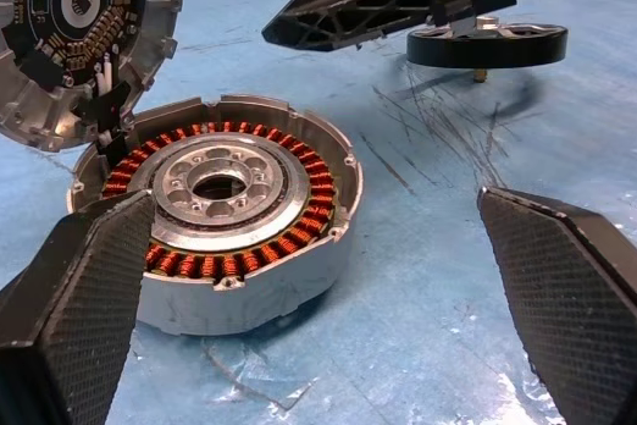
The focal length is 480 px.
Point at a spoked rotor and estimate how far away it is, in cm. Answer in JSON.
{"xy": [485, 47], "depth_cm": 24.3}
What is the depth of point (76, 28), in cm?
13.6
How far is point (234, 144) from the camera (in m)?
0.17
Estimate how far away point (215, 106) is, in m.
0.19
